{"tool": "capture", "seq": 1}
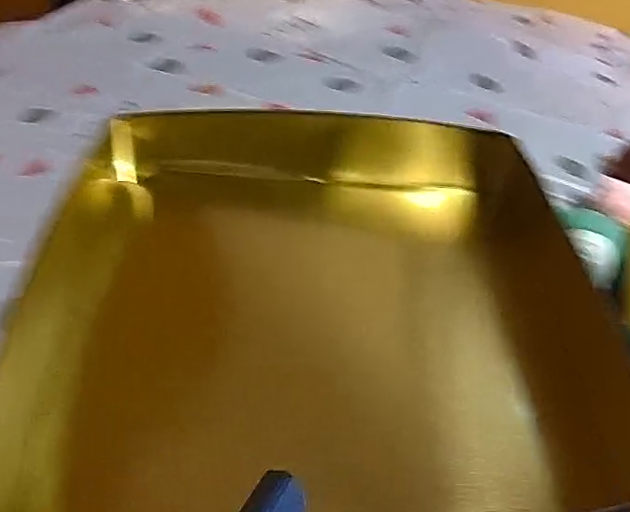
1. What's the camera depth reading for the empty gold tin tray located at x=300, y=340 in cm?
29.4
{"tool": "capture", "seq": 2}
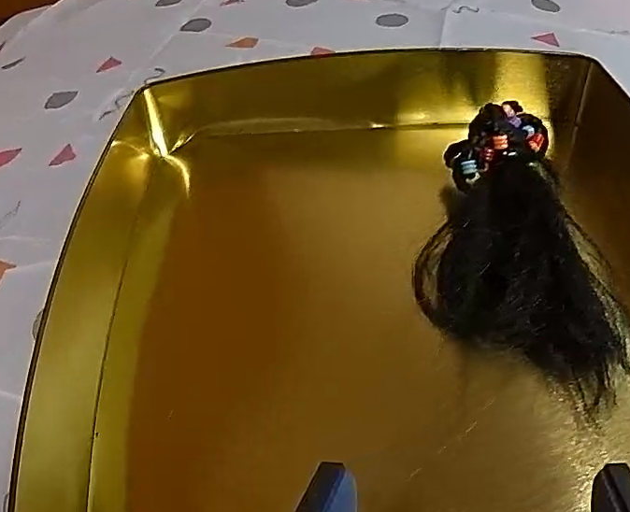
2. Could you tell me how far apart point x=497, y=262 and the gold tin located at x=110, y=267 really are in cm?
18.5
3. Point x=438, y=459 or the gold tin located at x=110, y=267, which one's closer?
point x=438, y=459
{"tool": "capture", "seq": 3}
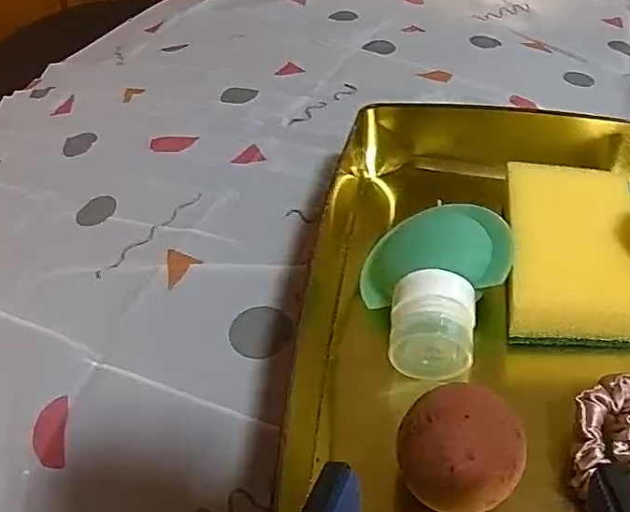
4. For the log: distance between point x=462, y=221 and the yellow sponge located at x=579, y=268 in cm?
5.8
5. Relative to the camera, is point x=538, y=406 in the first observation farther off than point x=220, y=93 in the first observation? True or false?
false
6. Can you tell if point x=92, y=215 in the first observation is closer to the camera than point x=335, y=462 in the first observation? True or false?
false
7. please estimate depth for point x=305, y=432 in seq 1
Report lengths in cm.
25.3
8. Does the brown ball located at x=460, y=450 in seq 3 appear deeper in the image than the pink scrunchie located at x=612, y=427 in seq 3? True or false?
false
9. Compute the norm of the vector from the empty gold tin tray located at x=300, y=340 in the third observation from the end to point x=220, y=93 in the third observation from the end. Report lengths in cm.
28.6
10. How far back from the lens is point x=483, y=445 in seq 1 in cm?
25.0
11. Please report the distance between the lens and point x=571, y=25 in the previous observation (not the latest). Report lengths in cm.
47.0
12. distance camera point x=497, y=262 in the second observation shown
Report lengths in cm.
23.0
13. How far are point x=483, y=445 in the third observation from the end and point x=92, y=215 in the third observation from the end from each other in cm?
26.0
